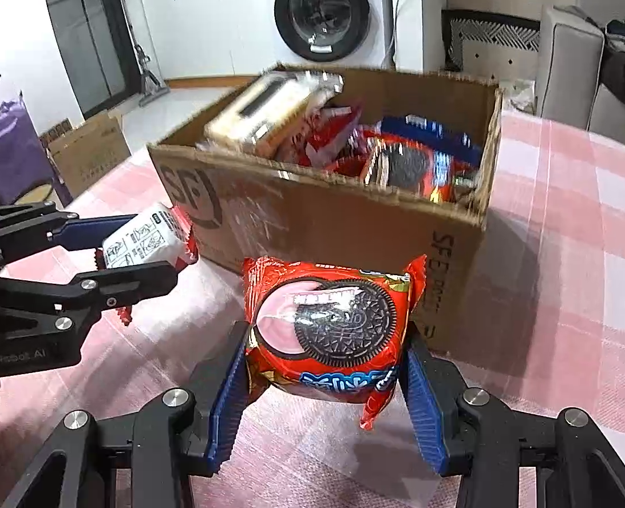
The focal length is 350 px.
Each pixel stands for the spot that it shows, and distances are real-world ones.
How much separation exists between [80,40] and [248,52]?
1.504 metres

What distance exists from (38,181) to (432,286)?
1.716 meters

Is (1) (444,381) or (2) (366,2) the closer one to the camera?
(1) (444,381)

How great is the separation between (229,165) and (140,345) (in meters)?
0.173

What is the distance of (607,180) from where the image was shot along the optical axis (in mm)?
337

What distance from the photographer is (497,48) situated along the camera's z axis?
1869mm

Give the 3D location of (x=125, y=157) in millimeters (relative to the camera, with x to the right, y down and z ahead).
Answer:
(-992, -504, 1617)

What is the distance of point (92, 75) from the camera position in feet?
7.492

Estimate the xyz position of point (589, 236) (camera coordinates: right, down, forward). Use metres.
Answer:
(0.285, -0.016, 0.279)

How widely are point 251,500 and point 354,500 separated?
0.062 metres

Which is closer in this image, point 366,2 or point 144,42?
point 366,2

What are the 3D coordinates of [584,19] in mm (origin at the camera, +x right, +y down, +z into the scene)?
(1443, -1239, 1113)

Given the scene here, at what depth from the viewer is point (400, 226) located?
166 mm

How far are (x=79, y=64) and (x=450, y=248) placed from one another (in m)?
3.227

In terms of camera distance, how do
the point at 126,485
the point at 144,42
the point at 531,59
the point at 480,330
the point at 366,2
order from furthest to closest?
1. the point at 144,42
2. the point at 531,59
3. the point at 366,2
4. the point at 480,330
5. the point at 126,485

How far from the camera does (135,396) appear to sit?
230 mm

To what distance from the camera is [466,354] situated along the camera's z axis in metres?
0.225

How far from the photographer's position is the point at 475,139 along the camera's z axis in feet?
0.959

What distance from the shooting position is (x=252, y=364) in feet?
0.352

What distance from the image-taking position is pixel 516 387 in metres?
0.200

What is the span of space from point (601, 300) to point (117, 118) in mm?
1929

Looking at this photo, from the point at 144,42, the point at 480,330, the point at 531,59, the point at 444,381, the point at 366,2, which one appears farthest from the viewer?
the point at 144,42

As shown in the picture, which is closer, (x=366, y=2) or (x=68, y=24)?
(x=366, y=2)
